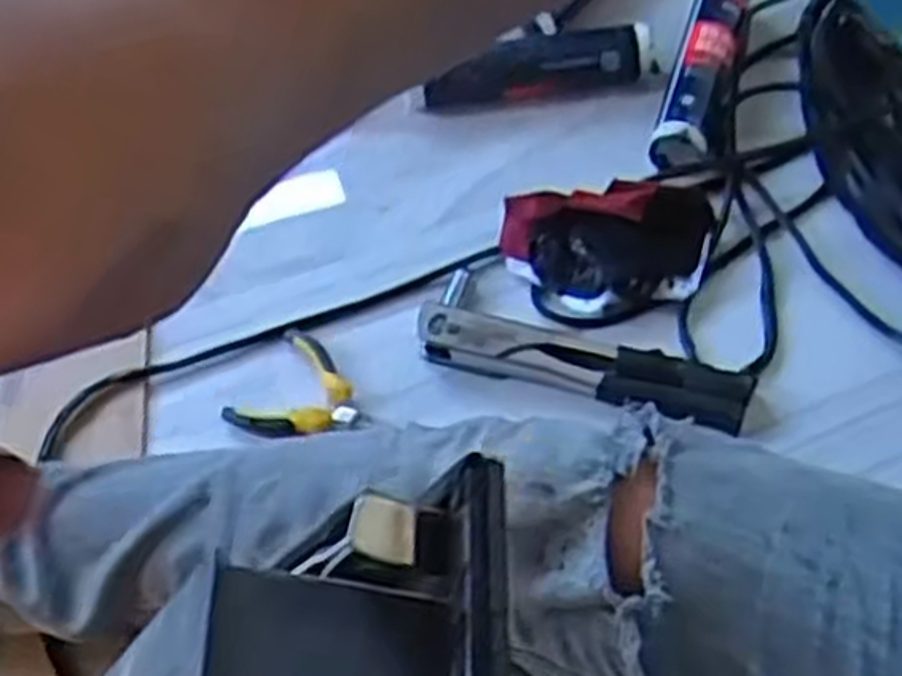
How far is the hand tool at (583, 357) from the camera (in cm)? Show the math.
Edges: (424, 305), (742, 426)
Actual span across the view ≈ 24.5 cm
Span in pixels = √((742 - 424)² + (426 - 305)²) = 340 px
Focal length ≈ 1140 px
Distance from the camera = focal length · actual span / span in pixels = 1140 · 24.5 / 340 = 82.1 cm
